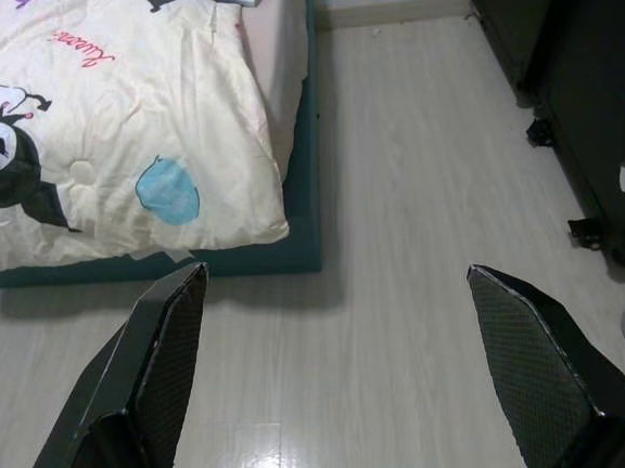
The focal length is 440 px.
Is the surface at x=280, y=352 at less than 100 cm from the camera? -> Yep
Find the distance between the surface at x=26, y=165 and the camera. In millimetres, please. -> Maybe 593 mm.
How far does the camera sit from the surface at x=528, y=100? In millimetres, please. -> The camera is 1115 mm from the surface at x=528, y=100.
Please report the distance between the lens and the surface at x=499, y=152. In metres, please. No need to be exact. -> 1.04 m.
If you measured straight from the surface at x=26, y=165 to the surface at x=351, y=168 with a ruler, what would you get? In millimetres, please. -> About 670 mm apart.
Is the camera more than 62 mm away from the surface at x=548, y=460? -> Yep
